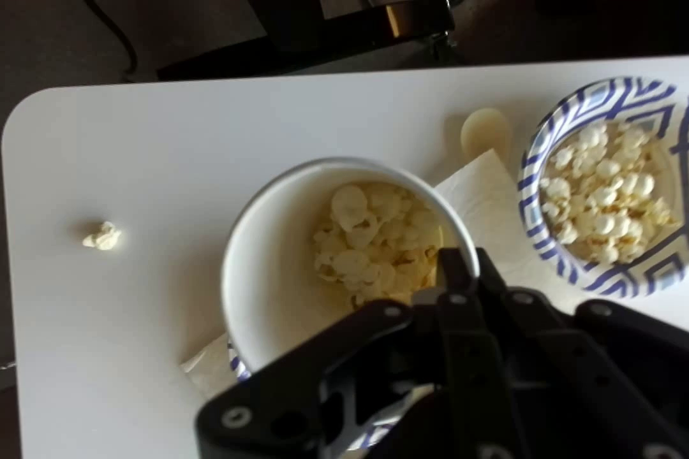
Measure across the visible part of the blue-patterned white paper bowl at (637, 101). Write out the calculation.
True size: about 14.8 cm
Edge pixels: (573, 284), (679, 92)
Size in the image = sqrt((679 - 573)^2 + (284 - 92)^2) = 219 px
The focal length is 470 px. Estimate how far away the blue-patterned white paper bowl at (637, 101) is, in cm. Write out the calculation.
Depth = focal length * true size / size in the image = 470 * 14.8 / 219 = 31.8 cm
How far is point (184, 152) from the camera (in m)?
0.354
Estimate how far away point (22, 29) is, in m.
1.103
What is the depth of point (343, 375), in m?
0.100
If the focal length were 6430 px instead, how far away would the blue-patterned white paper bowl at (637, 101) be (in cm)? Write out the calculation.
Depth = focal length * true size / size in the image = 6430 * 14.8 / 219 = 434.5 cm
